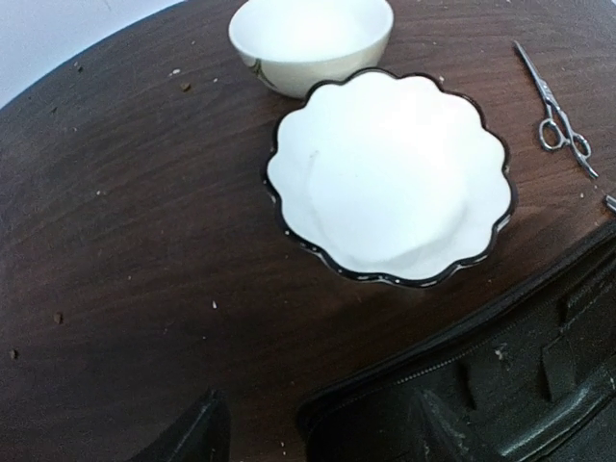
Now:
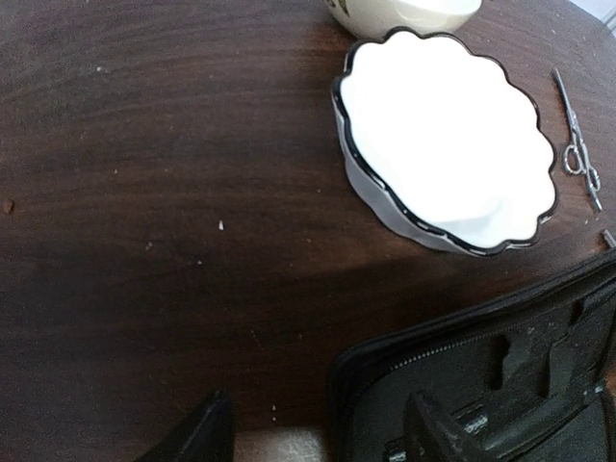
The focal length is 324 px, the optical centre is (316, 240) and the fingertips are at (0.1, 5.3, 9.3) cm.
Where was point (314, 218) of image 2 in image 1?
[286, 281]
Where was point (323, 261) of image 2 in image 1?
[301, 316]
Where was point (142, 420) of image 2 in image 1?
out of view
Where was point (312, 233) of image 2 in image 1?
[287, 295]
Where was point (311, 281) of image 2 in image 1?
[293, 336]
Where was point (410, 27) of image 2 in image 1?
[327, 78]
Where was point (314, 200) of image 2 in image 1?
[284, 266]
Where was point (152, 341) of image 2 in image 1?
[182, 404]
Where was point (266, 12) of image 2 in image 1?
[217, 100]
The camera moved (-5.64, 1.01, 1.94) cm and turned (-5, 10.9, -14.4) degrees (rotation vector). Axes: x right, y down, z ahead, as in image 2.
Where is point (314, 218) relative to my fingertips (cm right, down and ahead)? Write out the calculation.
Same point in image 1: (286, 281)
Lens distortion: small
Corrected for the turn = (286, 281) rotated by (5, -10.9, 14.4) degrees = (217, 237)
Parallax in x = 217 - 314 = -97 px
Pixels from centre = 217 - 316 = -99 px
Depth = (focal length * move right - pixels from centre * move ahead) / parallax = (324 * (-5.64) - (-99) * 1.94) / (-97) = (-1827.36 - (-192.06)) / (-97) = -1635.3 / (-97) = 16.9 cm
Right of the camera = (x - centre x) * depth / focal length = (314 - 316) * 16.9 / 324 = -0.1 cm
Down from the camera = (y - centre y) * depth / focal length = (218 - 240) * 16.9 / 324 = -1.1 cm
Offset = (right, down, depth) - fingertips = (-0.1, -1.1, 16.9) - (0.1, 5.3, 9.3) = (-0.2, -6.4, 7.6) cm
Between the fingers? no
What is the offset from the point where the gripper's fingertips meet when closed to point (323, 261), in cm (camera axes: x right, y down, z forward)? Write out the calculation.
Same point in image 1: (301, 316)
Lens distortion: small
Corrected for the turn = (301, 316) rotated by (5, -10.9, 14.4) degrees = (224, 275)
Parallax in x = 224 - 323 = -99 px
Pixels from centre = 224 - 316 = -92 px
Depth = (focal length * move right - pixels from centre * move ahead) / parallax = (324 * (-5.64) - (-92) * 1.94) / (-99) = (-1827.36 - (-178.48)) / (-99) = -1648.88 / (-99) = 16.7 cm
Right of the camera = (x - centre x) * depth / focal length = (323 - 316) * 16.7 / 324 = 0.4 cm
Down from the camera = (y - centre y) * depth / focal length = (261 - 240) * 16.7 / 324 = 1.1 cm
Offset = (right, down, depth) - fingertips = (0.4, 1.1, 16.7) - (0.1, 5.3, 9.3) = (0.3, -4.2, 7.4) cm
Between the fingers? no
